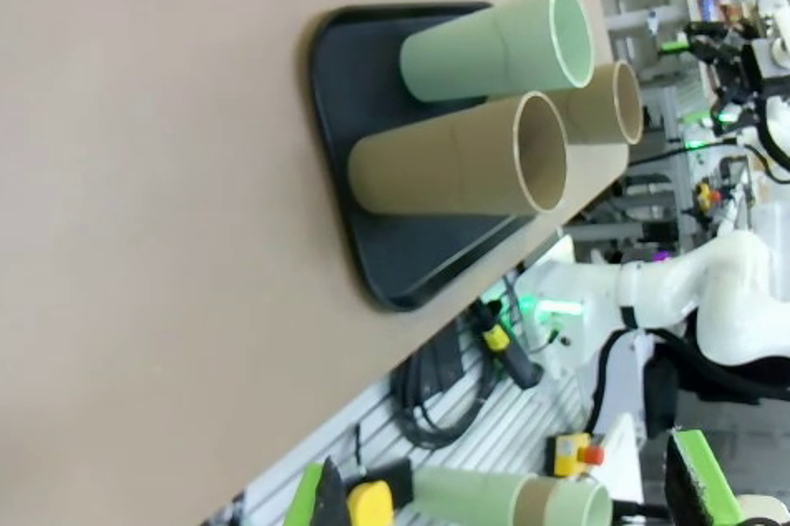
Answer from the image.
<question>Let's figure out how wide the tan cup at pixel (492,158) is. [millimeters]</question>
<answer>The tan cup at pixel (492,158): about 72 millimeters.</answer>
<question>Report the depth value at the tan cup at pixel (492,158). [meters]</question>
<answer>0.392 meters.</answer>
